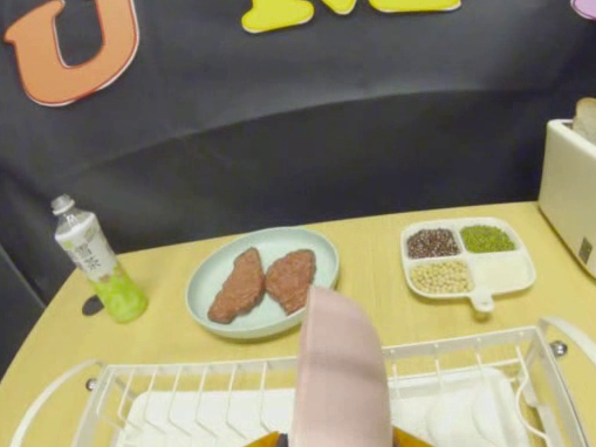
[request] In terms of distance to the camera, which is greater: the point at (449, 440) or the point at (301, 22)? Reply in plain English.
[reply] The point at (301, 22), I'd say.
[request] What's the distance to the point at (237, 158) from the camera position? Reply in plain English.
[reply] Looks like 61.3 centimetres.
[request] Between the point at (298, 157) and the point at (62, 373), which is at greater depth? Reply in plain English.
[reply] The point at (298, 157) is farther.
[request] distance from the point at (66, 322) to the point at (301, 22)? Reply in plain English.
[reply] Around 67.0 centimetres.
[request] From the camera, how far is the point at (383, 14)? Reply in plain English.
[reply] 47.8 centimetres.
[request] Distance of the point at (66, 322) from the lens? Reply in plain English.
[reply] About 54.9 centimetres from the camera.
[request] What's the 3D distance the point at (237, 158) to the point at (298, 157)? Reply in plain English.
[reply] Straight line: 9.9 centimetres.
